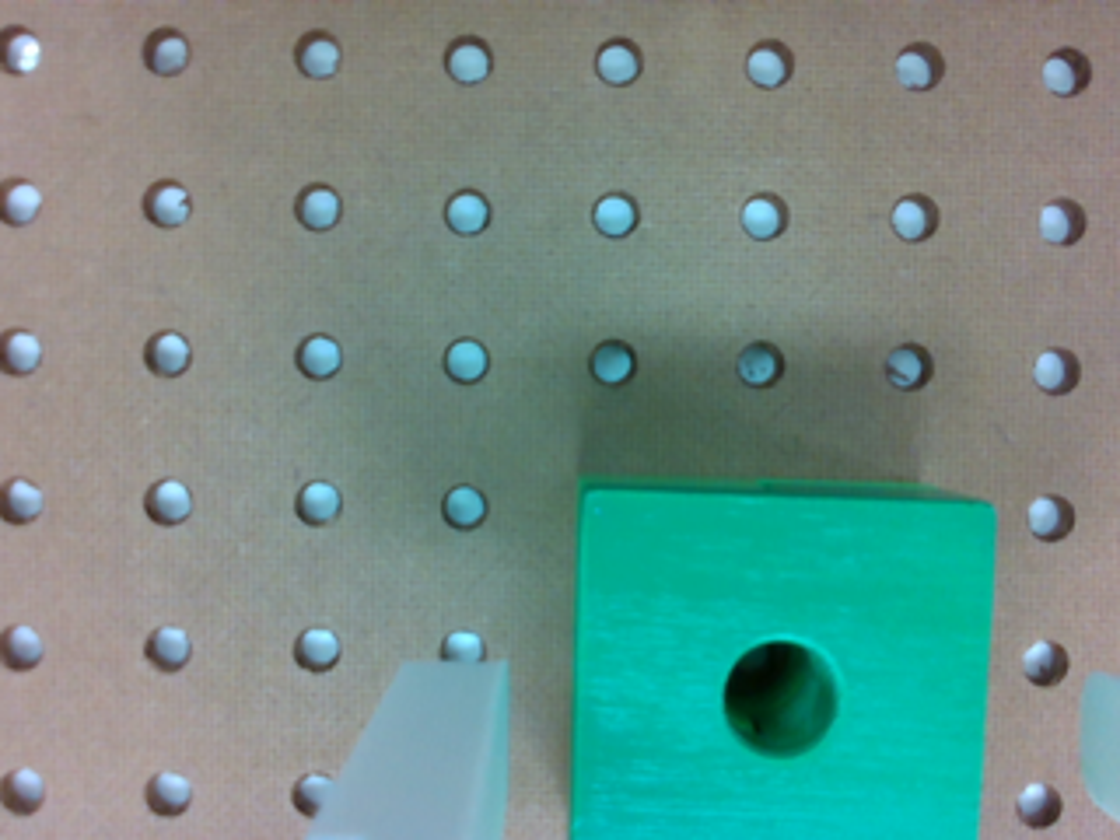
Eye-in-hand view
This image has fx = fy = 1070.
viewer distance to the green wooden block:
18.1 cm
